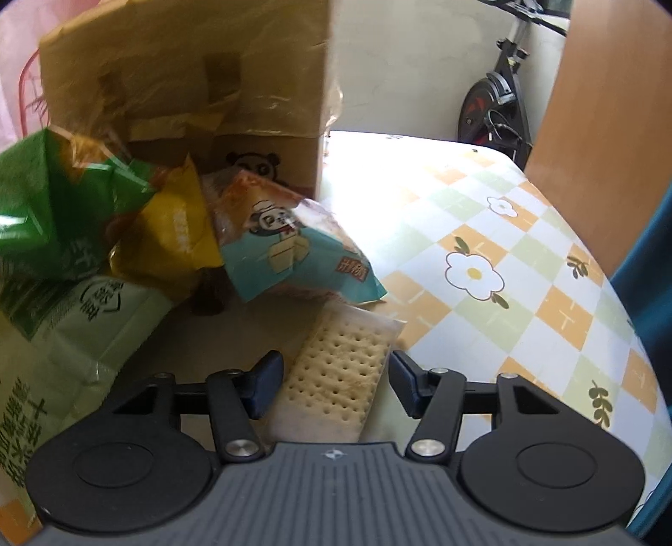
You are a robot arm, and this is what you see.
(1) As seen in the photo, which lies farther from the camera: the counter near (527, 295) or the exercise bike near (498, 99)?
Solution: It's the exercise bike.
(2) is the box near (188, 83) closer than 110 millimeters to the camera
Solution: nope
(3) In this image, is the yellow bag near (175, 235) over 400 millimeters away from the camera?
Solution: nope
(4) Let me know the depth of pixel (447, 206). Use mm. A rough figure will do.
Solution: Pixel (447, 206) sits about 333 millimeters away.
(5) Estimate the distance from the camera to pixel (306, 85). Use mm. A rough figure will do.
Solution: Around 204 millimeters.
(6) What's the range from the camera to the blue panda packet near (294, 252) (mm)? A rough figure will do.
Solution: Somewhere near 171 millimeters.
